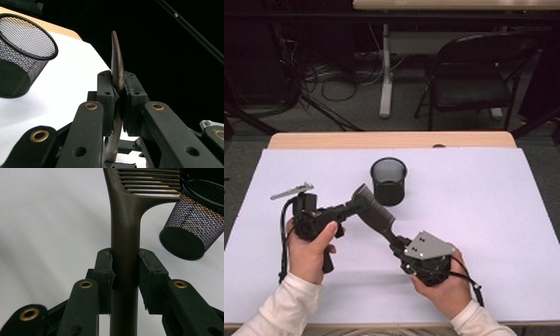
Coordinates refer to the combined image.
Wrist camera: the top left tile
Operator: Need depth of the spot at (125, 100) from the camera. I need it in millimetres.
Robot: ~95 mm
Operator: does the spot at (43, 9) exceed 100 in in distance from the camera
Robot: No
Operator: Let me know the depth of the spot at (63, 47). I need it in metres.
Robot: ~0.464 m
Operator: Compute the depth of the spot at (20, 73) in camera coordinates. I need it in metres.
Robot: ~0.208 m
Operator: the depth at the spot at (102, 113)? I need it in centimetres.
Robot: ~7.1 cm
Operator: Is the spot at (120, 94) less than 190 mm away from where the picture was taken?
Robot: Yes
